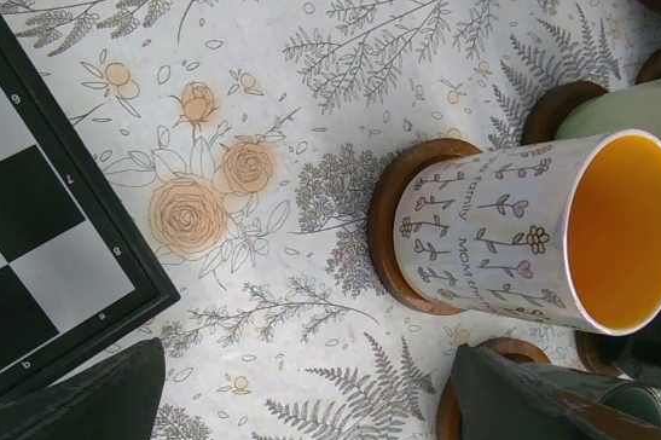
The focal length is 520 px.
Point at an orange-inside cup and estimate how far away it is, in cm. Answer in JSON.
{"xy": [626, 215], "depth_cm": 25.2}
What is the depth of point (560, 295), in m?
0.211
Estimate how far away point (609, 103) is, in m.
0.326
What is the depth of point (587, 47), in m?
0.380
